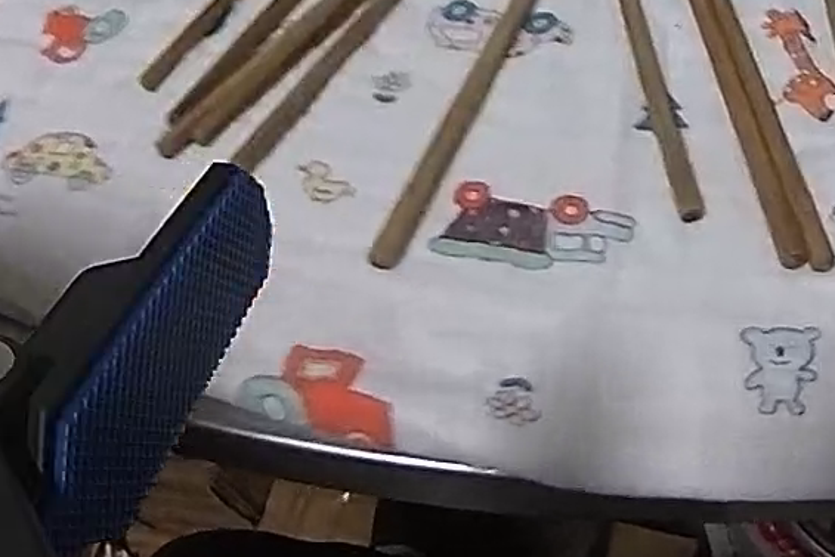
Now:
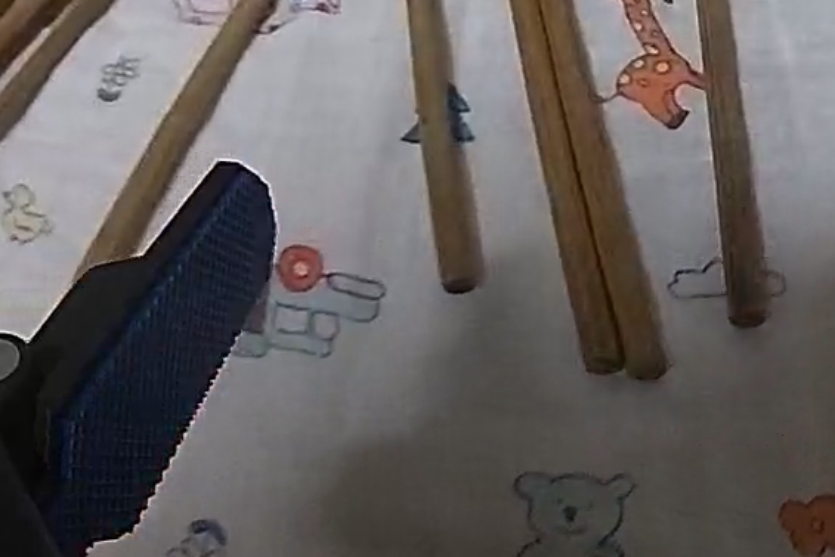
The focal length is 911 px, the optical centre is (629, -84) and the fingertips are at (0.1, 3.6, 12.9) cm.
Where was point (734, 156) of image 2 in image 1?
out of view
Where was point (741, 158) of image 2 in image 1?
out of view
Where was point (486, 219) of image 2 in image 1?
[703, 176]
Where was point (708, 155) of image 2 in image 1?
out of view
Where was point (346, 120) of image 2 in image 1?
[590, 114]
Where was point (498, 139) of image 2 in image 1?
[704, 126]
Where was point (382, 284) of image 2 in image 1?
[633, 217]
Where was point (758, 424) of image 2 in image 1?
out of view
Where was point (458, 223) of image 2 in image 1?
[685, 178]
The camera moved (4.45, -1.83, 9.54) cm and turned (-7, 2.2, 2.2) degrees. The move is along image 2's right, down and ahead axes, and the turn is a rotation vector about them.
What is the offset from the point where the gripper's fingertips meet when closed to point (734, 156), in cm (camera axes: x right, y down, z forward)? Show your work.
Match in image 1: out of view, so can't triangulate
Depth by eye ≈ 19.1 cm
Right of the camera ≈ 2.3 cm
Down from the camera ≈ 5.2 cm
From the fingertips = (right, down, depth) - fingertips = (2.3, 5.2, 19.1) - (0.1, 3.6, 12.9) = (2.2, 1.6, 6.2) cm
Between the fingers? no
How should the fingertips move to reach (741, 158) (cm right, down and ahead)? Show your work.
Match in image 1: out of view, so can't triangulate
Depth by eye ≈ 19.0 cm
Right of the camera ≈ 2.4 cm
Down from the camera ≈ 5.2 cm
From the fingertips = (right, down, depth) - fingertips = (2.4, 5.2, 19.0) - (0.1, 3.6, 12.9) = (2.3, 1.6, 6.1) cm
Between the fingers? no
